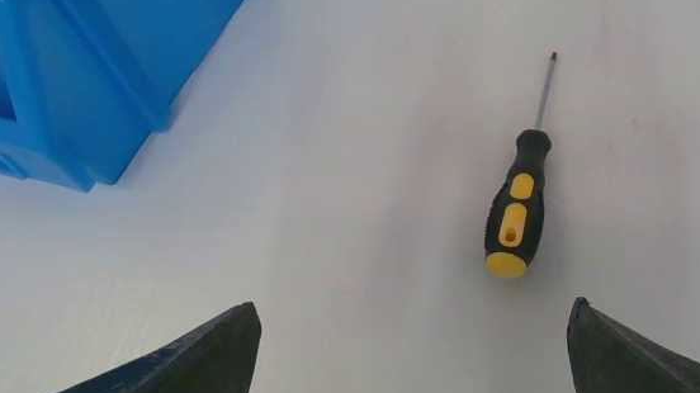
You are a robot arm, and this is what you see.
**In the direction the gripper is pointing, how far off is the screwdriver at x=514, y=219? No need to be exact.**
0.09m

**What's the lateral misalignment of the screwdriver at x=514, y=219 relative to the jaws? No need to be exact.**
0.05m to the right

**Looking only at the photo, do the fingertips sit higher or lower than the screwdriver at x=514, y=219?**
lower

